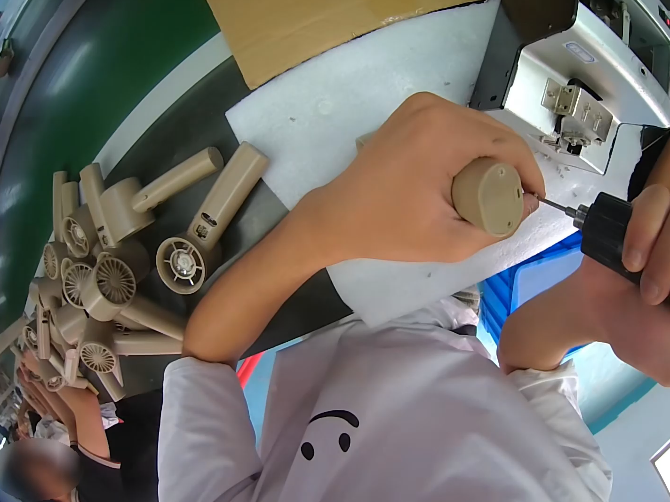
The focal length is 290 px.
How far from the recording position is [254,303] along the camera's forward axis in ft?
0.656

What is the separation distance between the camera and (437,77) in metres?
0.217

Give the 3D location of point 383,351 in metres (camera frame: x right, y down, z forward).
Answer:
(0.056, 0.119, 0.323)

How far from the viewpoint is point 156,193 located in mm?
249

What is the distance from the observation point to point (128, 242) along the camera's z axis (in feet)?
0.947

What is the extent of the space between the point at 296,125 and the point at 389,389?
263 mm

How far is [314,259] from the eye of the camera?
0.537 feet

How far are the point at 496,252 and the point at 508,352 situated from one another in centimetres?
12.4

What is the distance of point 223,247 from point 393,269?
0.184m

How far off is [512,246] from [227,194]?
0.290m

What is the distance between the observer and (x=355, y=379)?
269 mm

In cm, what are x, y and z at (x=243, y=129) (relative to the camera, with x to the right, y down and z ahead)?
(-8.9, -11.4, 24.9)

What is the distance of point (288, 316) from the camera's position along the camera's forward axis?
342 mm

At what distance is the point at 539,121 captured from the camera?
15.9 cm

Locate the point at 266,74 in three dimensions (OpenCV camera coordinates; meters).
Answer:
(-0.066, -0.160, 0.225)

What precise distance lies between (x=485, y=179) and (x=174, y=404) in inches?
10.85

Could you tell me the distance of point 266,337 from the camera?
0.352m
